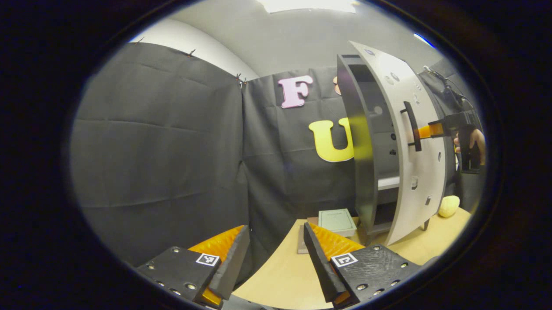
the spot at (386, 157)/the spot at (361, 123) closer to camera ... The spot at (361, 123).
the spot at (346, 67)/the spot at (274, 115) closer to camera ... The spot at (346, 67).
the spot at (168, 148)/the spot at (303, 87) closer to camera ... The spot at (168, 148).
